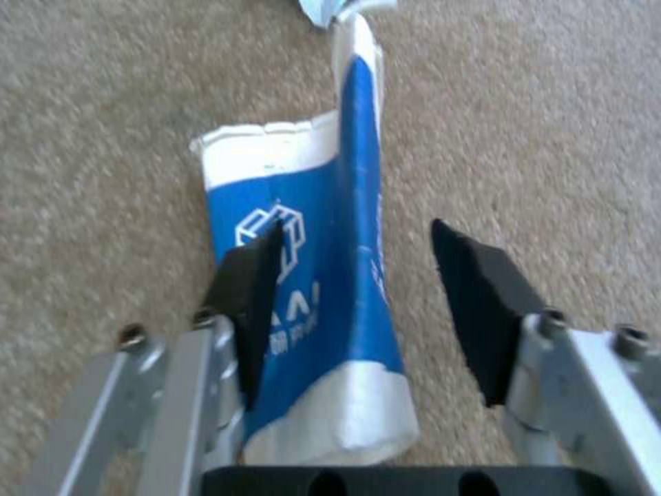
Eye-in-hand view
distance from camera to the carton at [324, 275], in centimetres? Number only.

12.4

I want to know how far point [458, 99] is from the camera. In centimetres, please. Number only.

20.4

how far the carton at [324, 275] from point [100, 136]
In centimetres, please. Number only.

11.5

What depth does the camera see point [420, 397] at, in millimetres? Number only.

134

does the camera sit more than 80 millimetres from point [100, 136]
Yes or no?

Yes

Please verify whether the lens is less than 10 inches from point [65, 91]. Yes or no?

Yes

